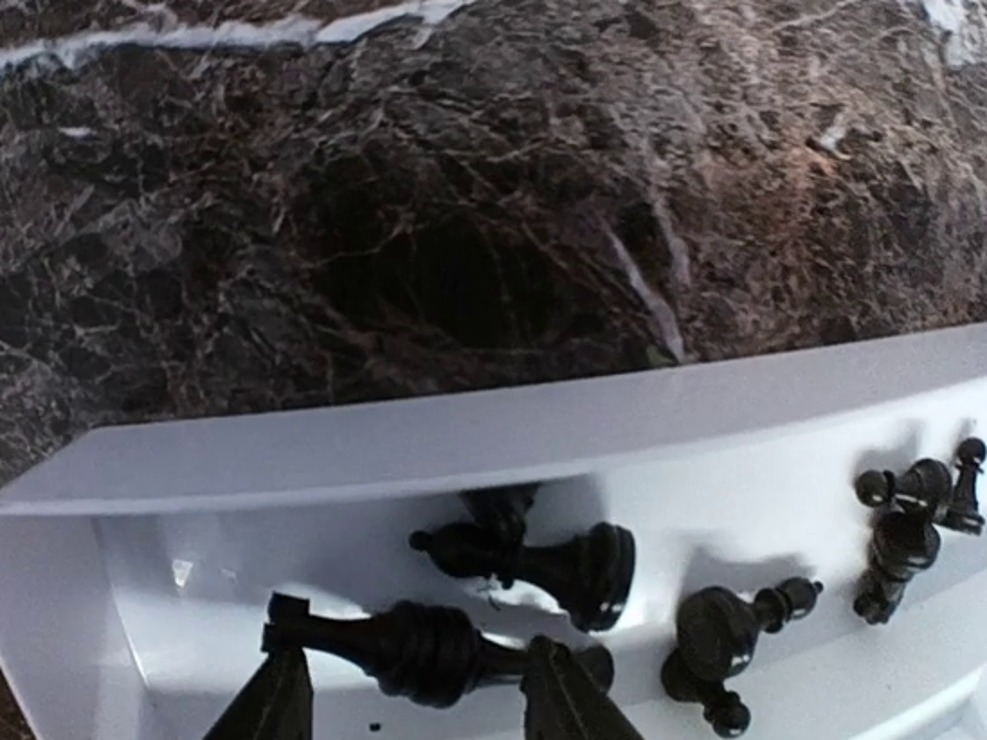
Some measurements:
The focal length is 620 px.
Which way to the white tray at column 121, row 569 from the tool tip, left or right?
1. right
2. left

2

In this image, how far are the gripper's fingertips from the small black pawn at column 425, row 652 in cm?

0.4cm.

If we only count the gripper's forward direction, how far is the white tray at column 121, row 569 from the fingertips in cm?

1.5cm.

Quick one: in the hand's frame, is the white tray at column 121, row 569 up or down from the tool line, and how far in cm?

0.7cm up.

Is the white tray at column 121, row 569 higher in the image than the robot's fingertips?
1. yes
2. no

1

